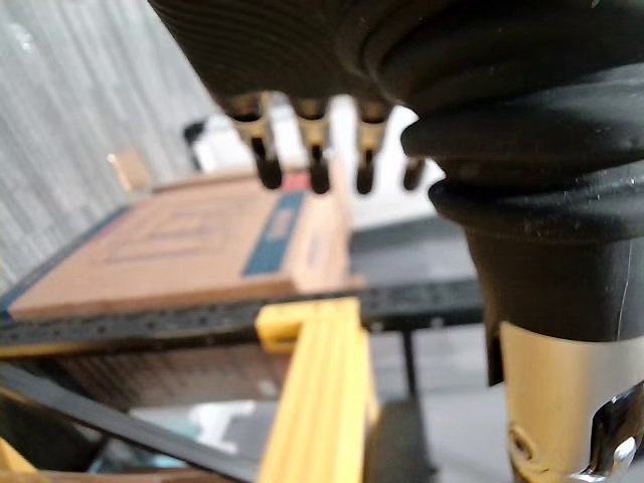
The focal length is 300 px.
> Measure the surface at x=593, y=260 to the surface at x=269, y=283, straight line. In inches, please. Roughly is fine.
18 in
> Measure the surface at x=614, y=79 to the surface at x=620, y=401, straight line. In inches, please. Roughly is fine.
2 in
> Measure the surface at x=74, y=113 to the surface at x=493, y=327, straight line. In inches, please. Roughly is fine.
40 in
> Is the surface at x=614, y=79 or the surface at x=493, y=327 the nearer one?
The surface at x=614, y=79
